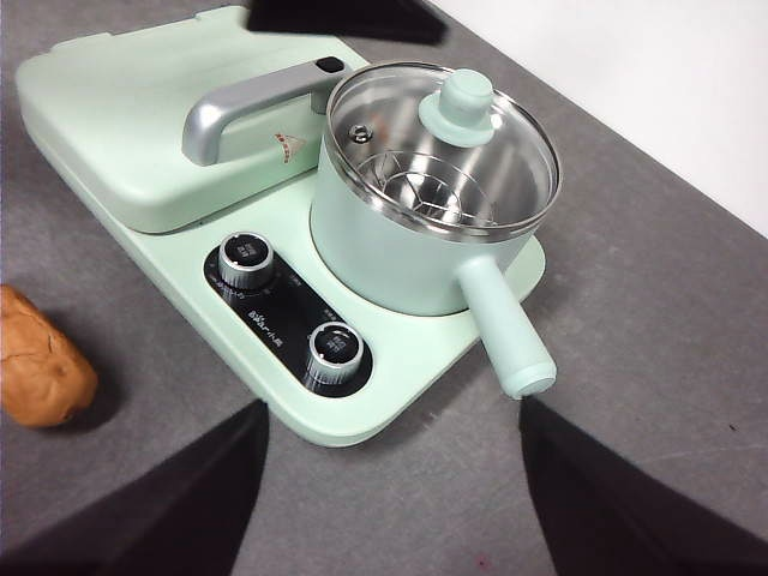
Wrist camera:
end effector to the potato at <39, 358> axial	6.4 inches
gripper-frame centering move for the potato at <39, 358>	Left: 7.8 inches, then down: 2.9 inches
